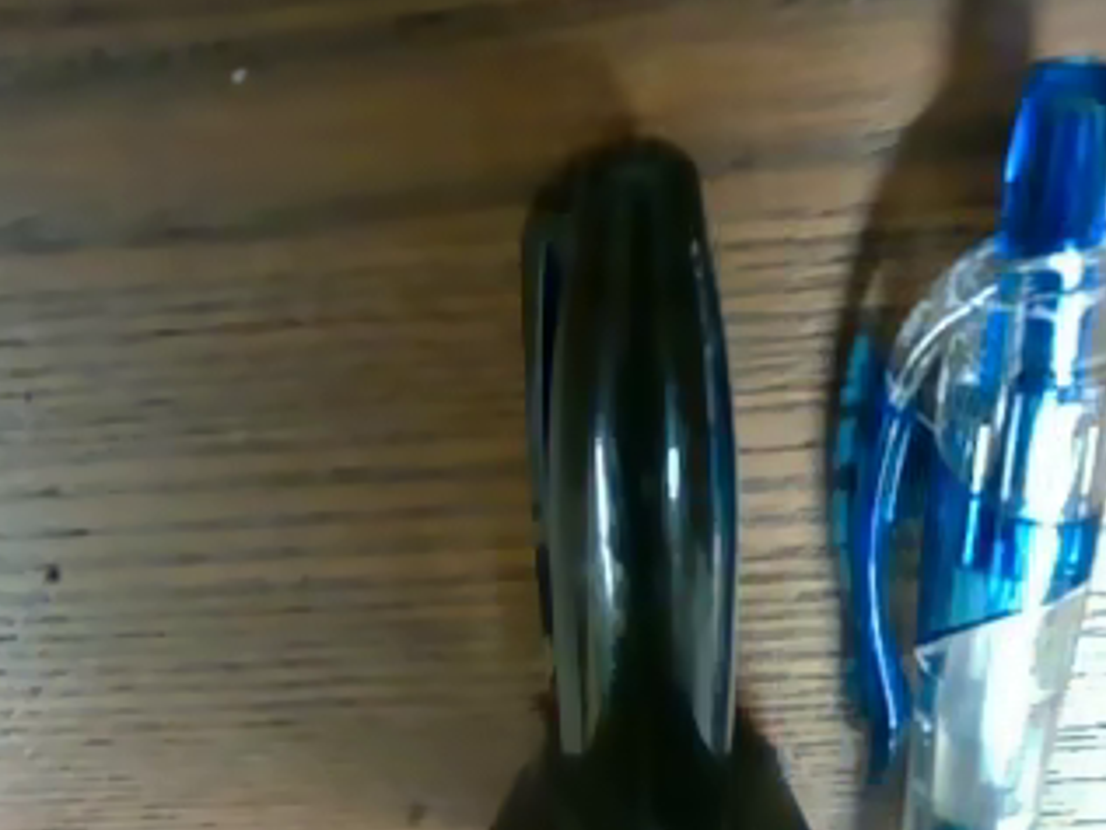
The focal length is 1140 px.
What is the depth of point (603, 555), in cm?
7.6
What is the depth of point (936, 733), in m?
0.085
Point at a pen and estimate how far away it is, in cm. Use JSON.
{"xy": [981, 418], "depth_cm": 7.4}
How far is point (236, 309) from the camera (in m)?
0.079
